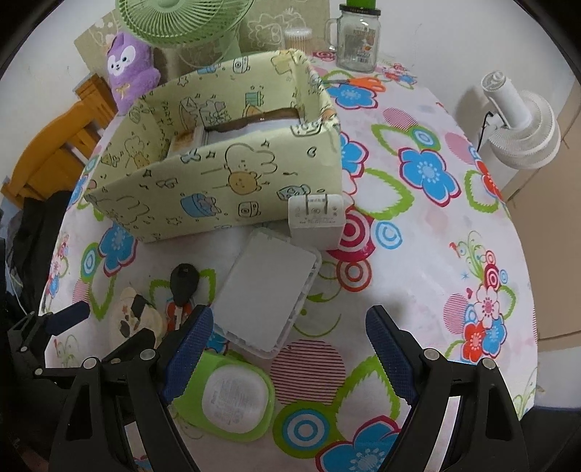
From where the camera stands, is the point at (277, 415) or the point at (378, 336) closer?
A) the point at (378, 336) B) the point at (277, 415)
A
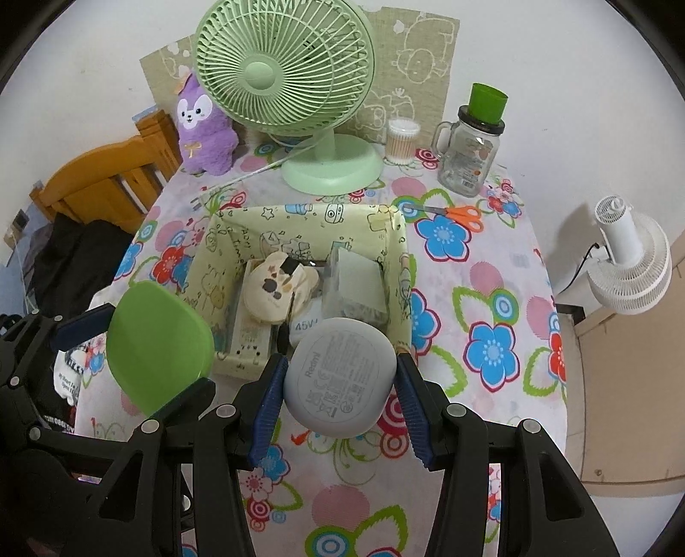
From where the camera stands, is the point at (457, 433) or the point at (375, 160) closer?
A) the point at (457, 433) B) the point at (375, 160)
A
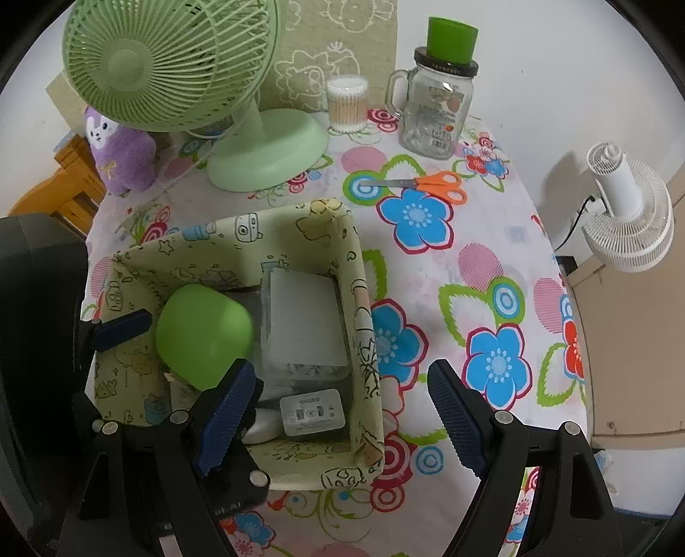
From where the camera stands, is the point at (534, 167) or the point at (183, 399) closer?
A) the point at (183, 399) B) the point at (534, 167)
A
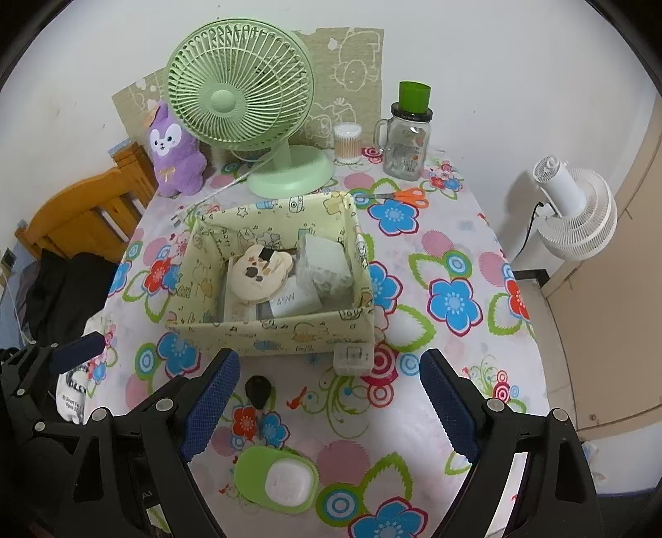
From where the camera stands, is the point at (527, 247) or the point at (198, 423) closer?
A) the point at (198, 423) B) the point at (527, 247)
A
